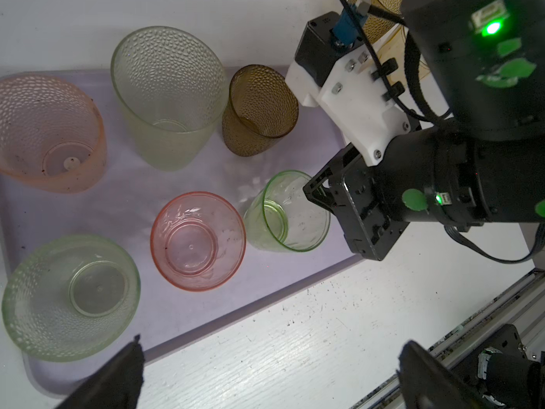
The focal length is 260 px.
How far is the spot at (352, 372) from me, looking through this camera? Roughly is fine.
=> Roughly 32 cm from the viewpoint.
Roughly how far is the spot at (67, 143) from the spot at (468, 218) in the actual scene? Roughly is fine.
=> 32 cm or so.
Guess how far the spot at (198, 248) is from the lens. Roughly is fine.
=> 27 cm or so.
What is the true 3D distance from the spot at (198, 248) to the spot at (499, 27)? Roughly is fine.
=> The distance is about 26 cm.
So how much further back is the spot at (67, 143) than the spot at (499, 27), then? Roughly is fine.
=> 17 cm farther.
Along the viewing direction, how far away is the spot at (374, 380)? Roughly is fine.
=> 33 cm, roughly.
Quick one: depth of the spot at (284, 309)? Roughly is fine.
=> I'd estimate 31 cm.
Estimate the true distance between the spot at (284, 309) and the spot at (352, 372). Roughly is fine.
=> The distance is about 12 cm.
